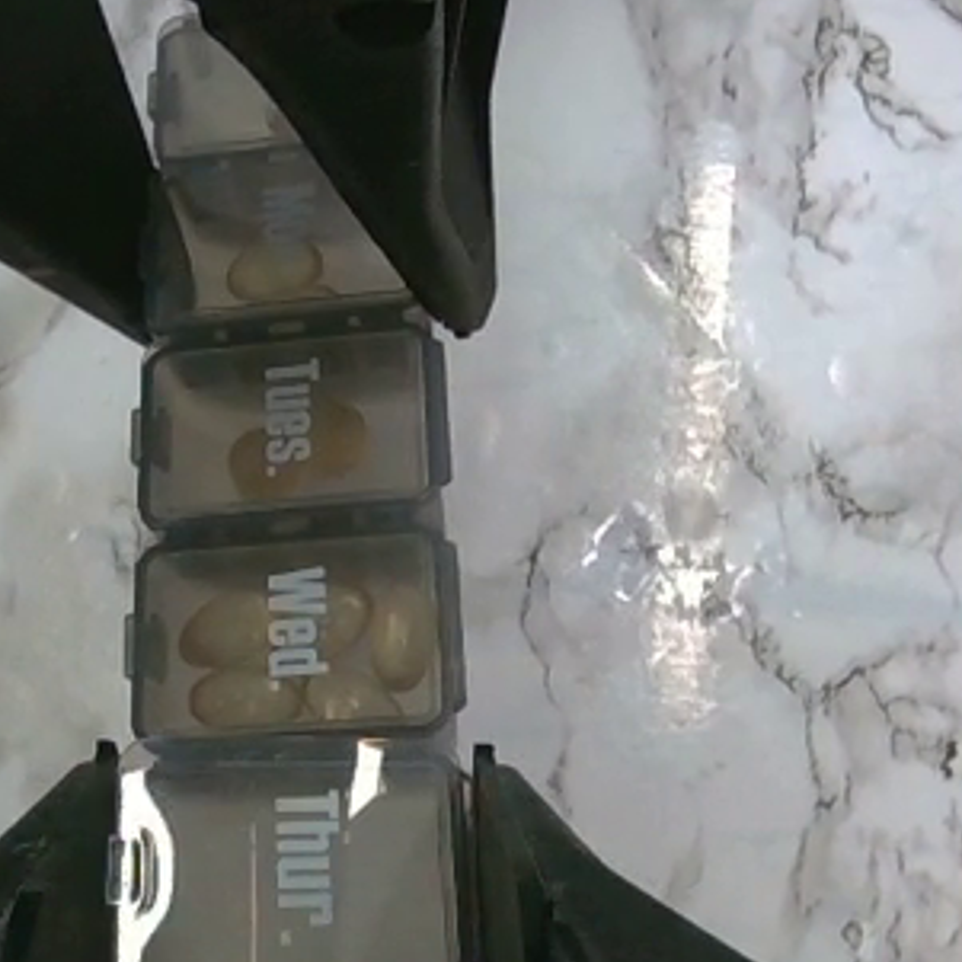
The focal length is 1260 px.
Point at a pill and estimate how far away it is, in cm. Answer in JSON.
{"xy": [234, 698], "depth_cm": 15.1}
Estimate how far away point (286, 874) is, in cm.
14.3
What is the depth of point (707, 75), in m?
0.255
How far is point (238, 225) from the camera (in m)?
0.172
